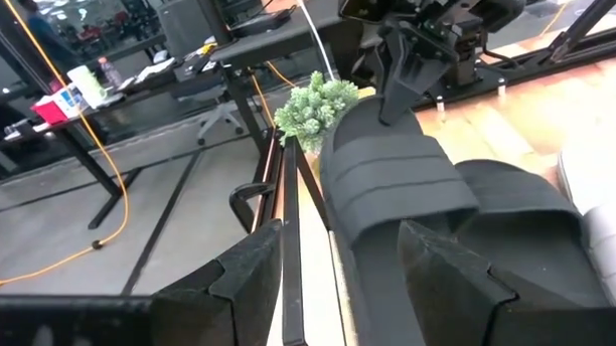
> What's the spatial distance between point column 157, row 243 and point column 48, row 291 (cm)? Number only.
74
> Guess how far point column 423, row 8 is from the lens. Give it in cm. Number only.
27
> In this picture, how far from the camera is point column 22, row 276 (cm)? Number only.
231
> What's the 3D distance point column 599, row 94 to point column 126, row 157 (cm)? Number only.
386
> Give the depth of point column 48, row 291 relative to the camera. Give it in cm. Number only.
207
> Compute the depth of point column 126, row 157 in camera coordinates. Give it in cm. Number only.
351
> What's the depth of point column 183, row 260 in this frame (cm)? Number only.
188
